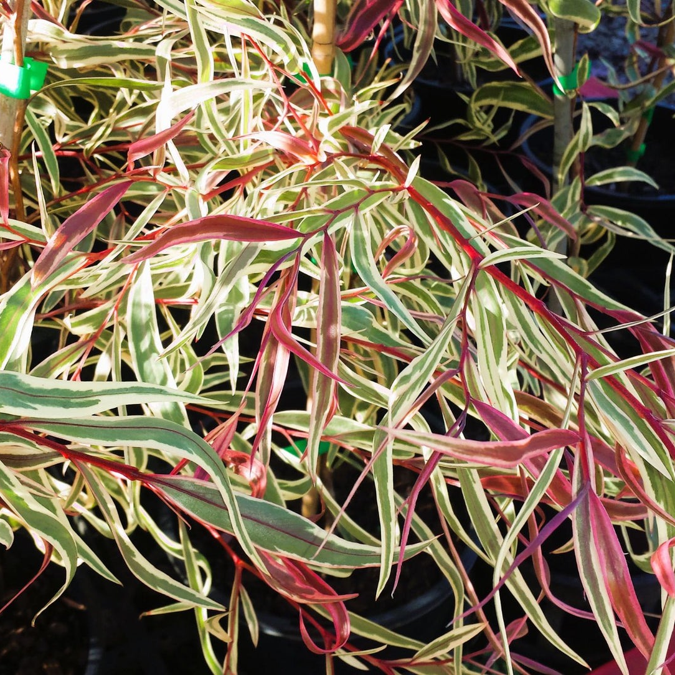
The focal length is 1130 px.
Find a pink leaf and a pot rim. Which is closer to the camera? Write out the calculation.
Pink leaf: pixel (493, 448), depth ≈ 48.2 cm
Pot rim: pixel (662, 199), depth ≈ 114.7 cm
Depths: 48.2 < 114.7
Closer to the camera: pink leaf
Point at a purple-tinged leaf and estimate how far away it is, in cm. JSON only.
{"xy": [325, 349], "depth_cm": 53.8}
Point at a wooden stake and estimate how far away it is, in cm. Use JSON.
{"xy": [562, 100], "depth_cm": 86.2}
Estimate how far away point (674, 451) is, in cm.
52.3
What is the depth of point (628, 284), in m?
1.199
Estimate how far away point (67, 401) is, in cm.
51.1
